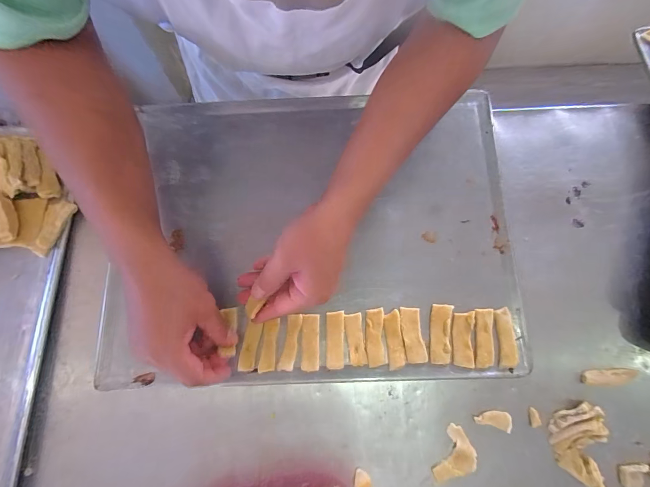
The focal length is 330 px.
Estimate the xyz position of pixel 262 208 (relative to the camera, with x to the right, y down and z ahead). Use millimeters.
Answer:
(-76, -42, 403)

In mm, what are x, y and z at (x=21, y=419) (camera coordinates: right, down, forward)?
(-306, 178, 333)

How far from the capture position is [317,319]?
351 millimetres

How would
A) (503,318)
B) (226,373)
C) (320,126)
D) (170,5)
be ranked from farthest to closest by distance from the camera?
(320,126) → (503,318) → (226,373) → (170,5)

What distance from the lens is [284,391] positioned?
34.7cm

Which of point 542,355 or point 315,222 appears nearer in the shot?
point 315,222

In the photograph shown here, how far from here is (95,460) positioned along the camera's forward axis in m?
0.335

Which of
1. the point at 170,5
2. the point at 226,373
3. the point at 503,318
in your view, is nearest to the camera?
the point at 170,5

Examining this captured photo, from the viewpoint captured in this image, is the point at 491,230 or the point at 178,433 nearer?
the point at 178,433

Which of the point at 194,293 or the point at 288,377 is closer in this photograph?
the point at 194,293

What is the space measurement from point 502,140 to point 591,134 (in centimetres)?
11.3

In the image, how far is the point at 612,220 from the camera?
1.242ft

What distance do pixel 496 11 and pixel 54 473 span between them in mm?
595

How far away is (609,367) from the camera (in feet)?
1.115

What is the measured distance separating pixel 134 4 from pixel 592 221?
0.503 m

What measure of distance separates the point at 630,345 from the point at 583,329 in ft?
0.147

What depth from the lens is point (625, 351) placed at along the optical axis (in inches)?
13.52

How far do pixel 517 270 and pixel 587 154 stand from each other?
179mm

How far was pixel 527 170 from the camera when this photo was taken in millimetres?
393

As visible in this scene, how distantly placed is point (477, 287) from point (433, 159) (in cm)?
15.8

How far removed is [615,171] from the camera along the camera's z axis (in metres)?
0.398

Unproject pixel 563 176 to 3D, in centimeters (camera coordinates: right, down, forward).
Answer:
(28.5, -8.0, 39.5)

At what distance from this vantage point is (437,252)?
371 mm
